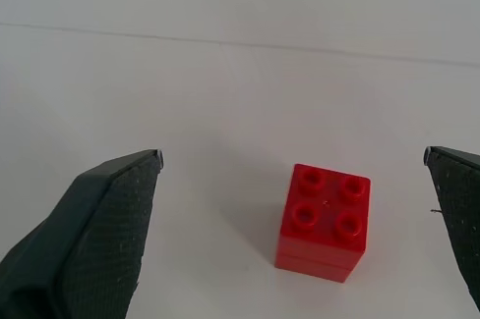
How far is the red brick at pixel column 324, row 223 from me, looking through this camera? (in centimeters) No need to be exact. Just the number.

15

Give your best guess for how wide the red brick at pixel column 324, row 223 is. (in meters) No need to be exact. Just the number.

0.03

